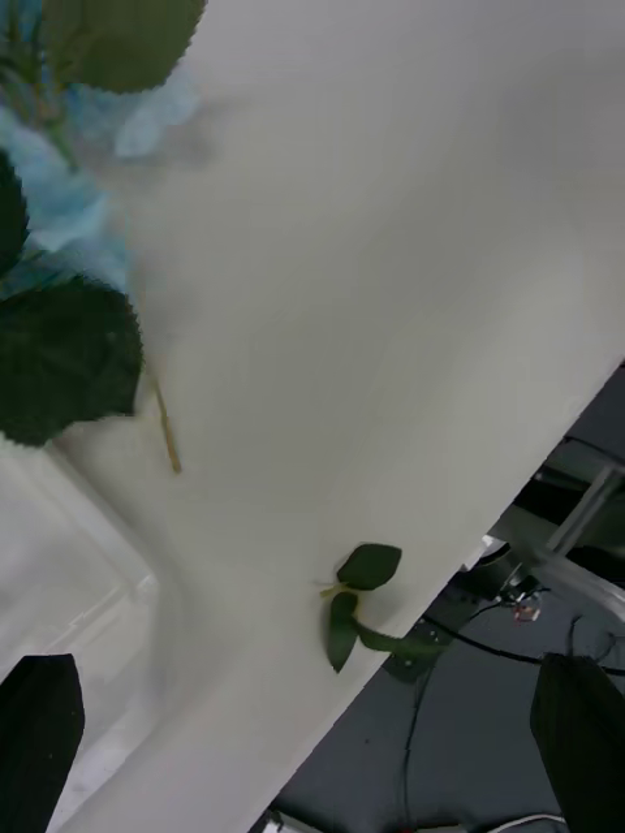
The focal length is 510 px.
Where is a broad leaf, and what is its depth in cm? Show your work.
Position in the image: (365, 565)
Opposite edges: (355, 550), (385, 580)
Size in the image = sqrt((385 - 355)^2 + (580 - 550)^2) = 42 px
Physical size ≈ 3.1 cm
Depth = focal length * physical size / size in the image = 510 * 3.1 / 42 = 37.6 cm
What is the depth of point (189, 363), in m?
0.33
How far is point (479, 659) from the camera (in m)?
1.34
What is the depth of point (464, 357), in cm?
41.8
